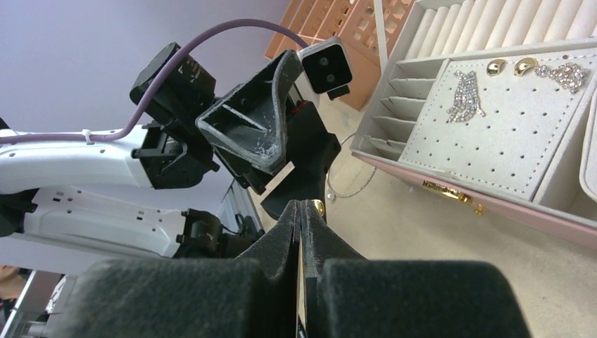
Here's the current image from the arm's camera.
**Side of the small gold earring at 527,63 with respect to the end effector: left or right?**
right

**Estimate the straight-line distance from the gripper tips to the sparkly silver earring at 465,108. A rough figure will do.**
15 cm

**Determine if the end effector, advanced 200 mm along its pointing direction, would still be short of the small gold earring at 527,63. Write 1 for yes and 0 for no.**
0

